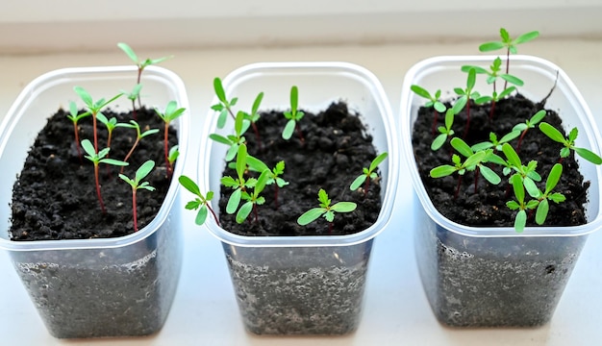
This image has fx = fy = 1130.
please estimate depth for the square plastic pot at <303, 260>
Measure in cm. I'd say 56.5 cm.
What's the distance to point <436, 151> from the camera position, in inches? The depth is 24.3 in.
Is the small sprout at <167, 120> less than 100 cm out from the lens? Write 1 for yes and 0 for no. 1
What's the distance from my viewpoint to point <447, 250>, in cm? I'd estimate 57.6 cm.
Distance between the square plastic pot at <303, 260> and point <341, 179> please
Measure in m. Somewhere around 0.065 m.
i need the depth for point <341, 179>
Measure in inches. Somewhere near 24.1 in.
